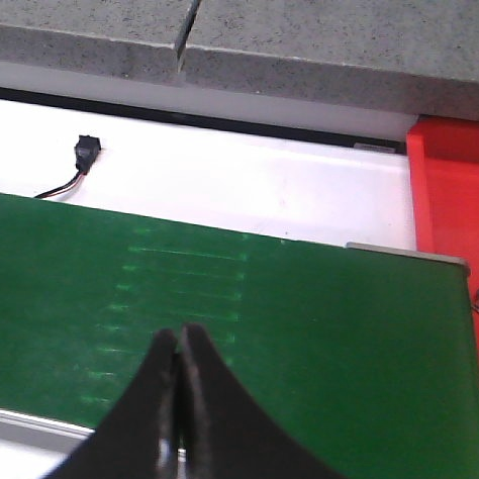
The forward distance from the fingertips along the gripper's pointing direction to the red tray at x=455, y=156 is 14.5 inches.
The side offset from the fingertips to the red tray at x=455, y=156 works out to 10.1 inches to the right.
